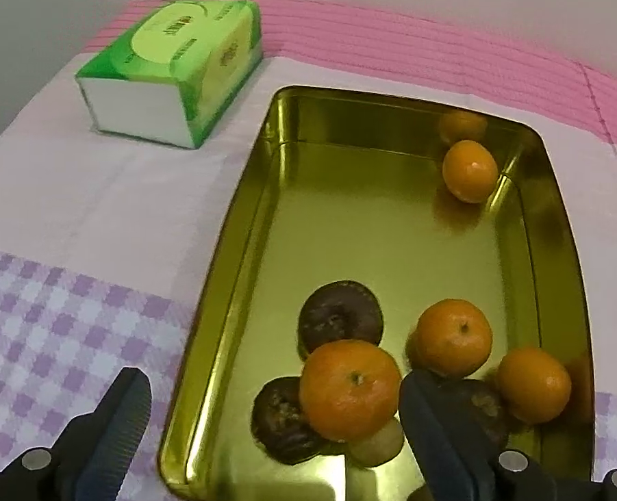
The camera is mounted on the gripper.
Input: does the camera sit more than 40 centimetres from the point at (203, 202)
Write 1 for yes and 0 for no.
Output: 0
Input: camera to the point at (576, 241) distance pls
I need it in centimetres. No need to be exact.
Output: 25 centimetres
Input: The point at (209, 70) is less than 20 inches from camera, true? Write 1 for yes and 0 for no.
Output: 1
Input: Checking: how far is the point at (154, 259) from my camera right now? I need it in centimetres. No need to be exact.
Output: 23 centimetres
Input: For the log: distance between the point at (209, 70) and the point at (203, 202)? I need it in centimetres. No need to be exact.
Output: 9 centimetres
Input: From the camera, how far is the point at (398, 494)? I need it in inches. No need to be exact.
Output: 7 inches
